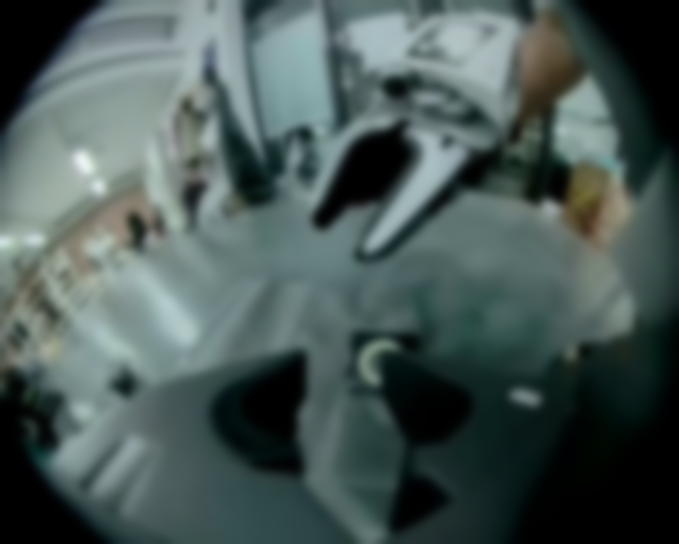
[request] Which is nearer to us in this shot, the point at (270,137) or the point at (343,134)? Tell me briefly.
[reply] Should be the point at (343,134).
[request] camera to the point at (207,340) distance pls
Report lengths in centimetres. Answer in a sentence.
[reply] It's 23.6 cm away.
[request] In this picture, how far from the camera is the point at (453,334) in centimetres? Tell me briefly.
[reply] 20.6 cm.
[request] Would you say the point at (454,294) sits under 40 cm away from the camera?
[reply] yes
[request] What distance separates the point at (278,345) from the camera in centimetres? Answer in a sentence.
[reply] I'd estimate 22.4 cm.
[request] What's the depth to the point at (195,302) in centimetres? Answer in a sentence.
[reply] The point at (195,302) sits about 33.6 cm away.
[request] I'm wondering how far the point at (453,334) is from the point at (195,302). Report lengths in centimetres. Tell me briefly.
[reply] About 58.2 cm apart.
